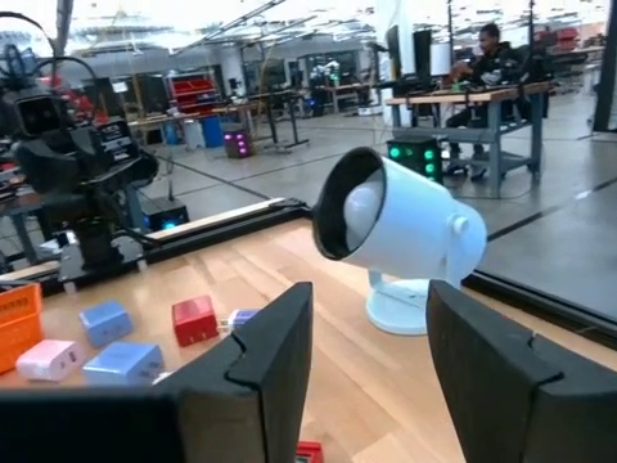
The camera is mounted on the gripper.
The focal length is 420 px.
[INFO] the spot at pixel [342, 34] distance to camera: 5128 millimeters
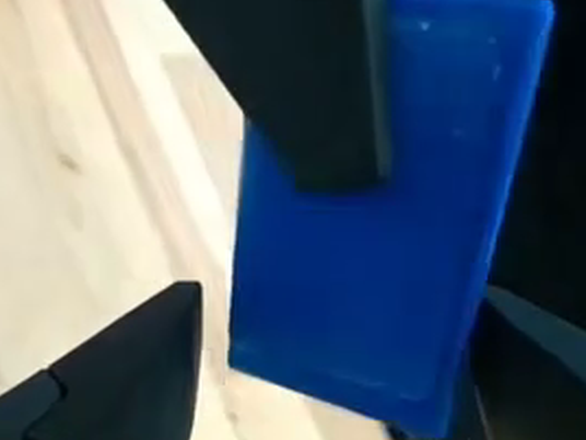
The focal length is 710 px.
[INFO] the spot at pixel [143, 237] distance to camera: 350 millimeters
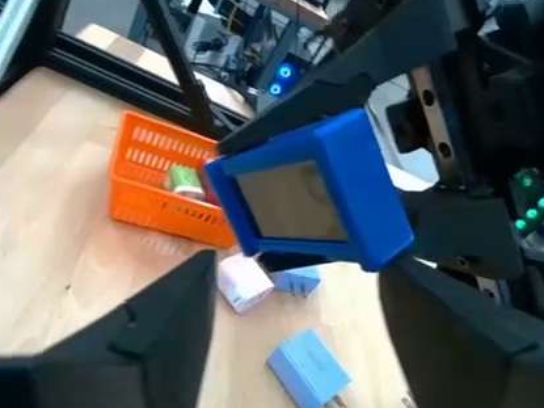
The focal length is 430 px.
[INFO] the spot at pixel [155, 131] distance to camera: 447 millimeters
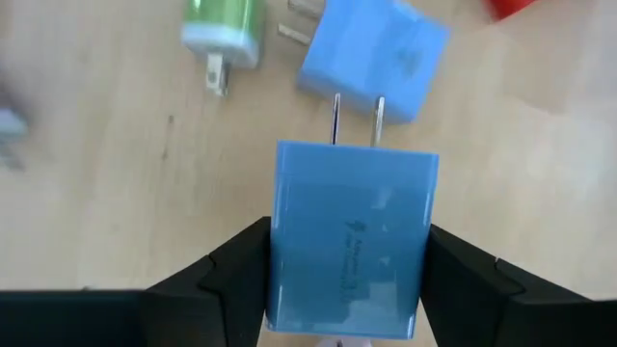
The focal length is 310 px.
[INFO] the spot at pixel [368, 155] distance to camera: 86 millimeters
